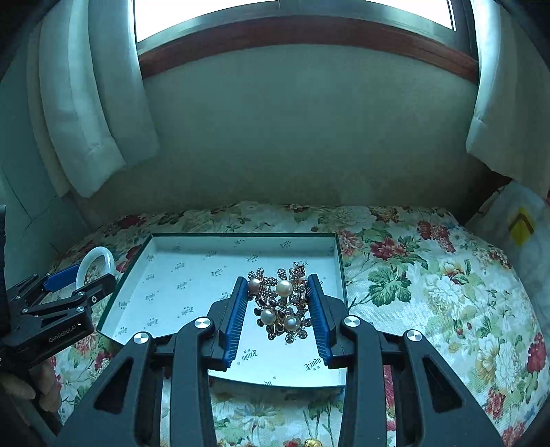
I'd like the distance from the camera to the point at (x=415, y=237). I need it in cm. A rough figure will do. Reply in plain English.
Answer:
Somewhere near 35 centimeters.
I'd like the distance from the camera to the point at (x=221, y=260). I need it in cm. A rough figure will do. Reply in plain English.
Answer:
Somewhere near 33 centimeters.
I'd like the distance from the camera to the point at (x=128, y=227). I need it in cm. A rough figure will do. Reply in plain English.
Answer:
Somewhere near 47 centimeters.
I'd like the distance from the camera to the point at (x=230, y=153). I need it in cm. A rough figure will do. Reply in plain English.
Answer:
Somewhere near 46 centimeters.
